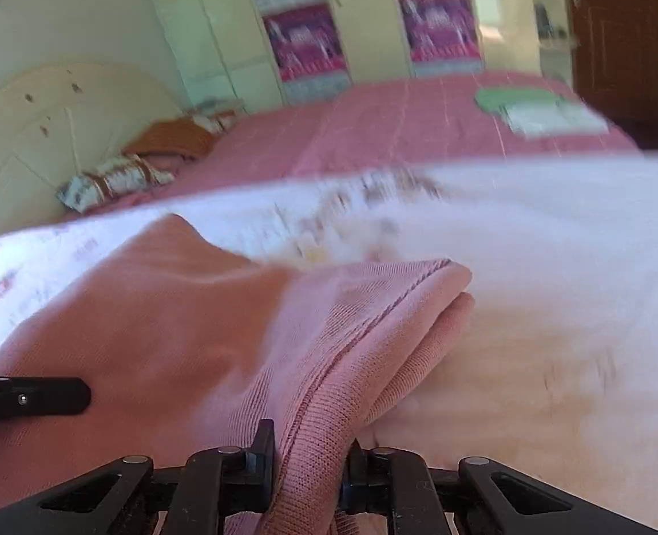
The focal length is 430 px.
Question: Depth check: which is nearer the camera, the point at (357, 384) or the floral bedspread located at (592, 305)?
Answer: The point at (357, 384).

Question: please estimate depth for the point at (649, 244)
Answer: 26 centimetres.

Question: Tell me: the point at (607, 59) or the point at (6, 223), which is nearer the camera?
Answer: The point at (6, 223).

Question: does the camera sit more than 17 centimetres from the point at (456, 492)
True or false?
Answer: False.

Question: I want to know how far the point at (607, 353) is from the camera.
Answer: 21 centimetres.

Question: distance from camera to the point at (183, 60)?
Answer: 236 centimetres.

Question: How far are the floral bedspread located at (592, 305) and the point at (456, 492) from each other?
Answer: 21 centimetres.

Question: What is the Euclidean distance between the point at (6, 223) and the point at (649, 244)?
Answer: 169 centimetres.

